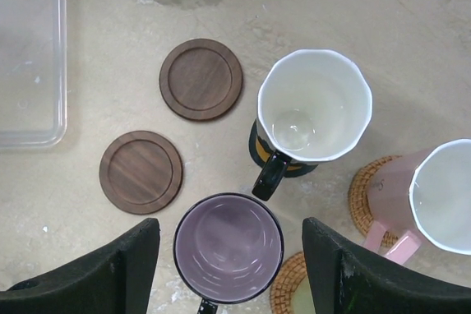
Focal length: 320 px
[request] Between the claim that the mauve mug at x=228, y=247 is further left than the white-pink mug at x=450, y=197 and the claim that the white-pink mug at x=450, y=197 is further left than the mauve mug at x=228, y=247, which is mistaken, the first claim or the second claim?
Options: the second claim | the first claim
[reply] the second claim
[request] To approach the mauve mug at x=228, y=247 from the side facing the white-pink mug at x=450, y=197, do I come in from the right or left, in the camera view?
Options: right | left
[reply] right
